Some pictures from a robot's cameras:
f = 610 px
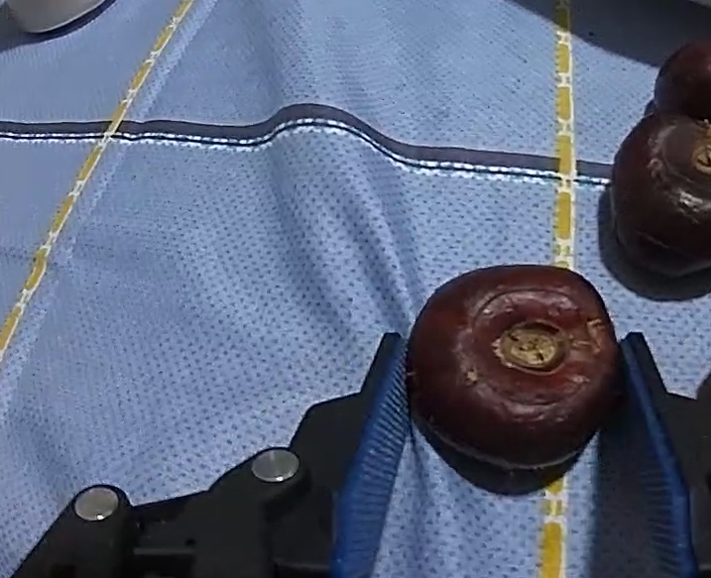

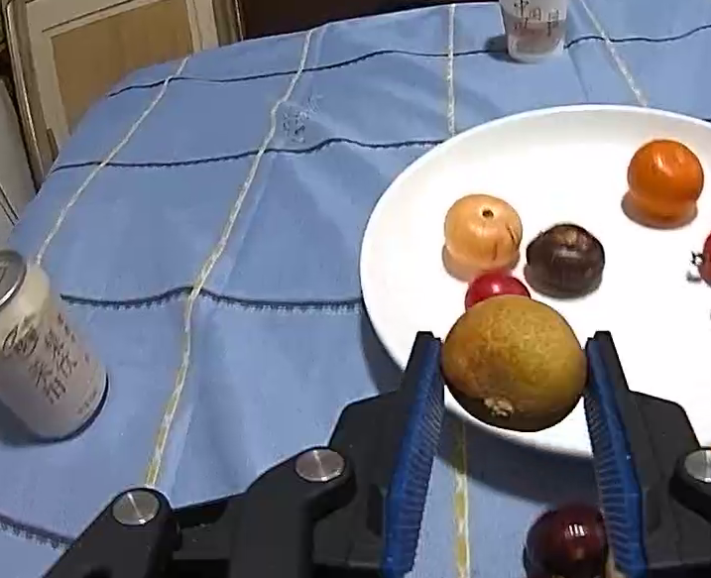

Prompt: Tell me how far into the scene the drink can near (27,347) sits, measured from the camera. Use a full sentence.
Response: From the lens, the drink can near (27,347) is about 11 inches away.

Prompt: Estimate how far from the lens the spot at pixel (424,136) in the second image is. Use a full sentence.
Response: The distance from the camera to the spot at pixel (424,136) in the second image comes out to 18 inches.

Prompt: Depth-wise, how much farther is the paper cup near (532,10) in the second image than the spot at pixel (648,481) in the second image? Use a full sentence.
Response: The difference in camera distance, the paper cup near (532,10) in the second image minus the spot at pixel (648,481) in the second image, is 16 inches.

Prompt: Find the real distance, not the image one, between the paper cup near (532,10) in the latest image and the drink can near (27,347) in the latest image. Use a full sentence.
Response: The actual distance between the paper cup near (532,10) in the latest image and the drink can near (27,347) in the latest image is close to 18 inches.

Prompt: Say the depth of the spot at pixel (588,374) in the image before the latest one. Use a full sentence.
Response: The spot at pixel (588,374) in the image before the latest one appears at a camera distance of 4 inches.

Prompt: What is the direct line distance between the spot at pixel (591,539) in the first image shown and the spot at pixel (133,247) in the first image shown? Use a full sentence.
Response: The distance separating the spot at pixel (591,539) in the first image shown and the spot at pixel (133,247) in the first image shown is roughly 5 inches.

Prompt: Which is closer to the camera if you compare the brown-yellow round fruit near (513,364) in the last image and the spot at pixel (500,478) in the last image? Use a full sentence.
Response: Of the brown-yellow round fruit near (513,364) in the last image and the spot at pixel (500,478) in the last image, the one in front from the camera's view is the brown-yellow round fruit near (513,364) in the last image.

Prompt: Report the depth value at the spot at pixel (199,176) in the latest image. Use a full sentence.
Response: The distance from the camera to the spot at pixel (199,176) in the latest image comes out to 19 inches.

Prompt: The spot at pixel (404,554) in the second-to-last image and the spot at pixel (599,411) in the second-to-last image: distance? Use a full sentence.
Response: The vector from the spot at pixel (404,554) in the second-to-last image to the spot at pixel (599,411) in the second-to-last image has a length of 2 inches.

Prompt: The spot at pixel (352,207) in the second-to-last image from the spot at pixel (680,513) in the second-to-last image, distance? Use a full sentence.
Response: The spot at pixel (352,207) in the second-to-last image and the spot at pixel (680,513) in the second-to-last image sit about 4 inches from each other.

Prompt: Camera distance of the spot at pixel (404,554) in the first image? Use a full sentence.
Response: From the lens, the spot at pixel (404,554) in the first image is about 4 inches away.

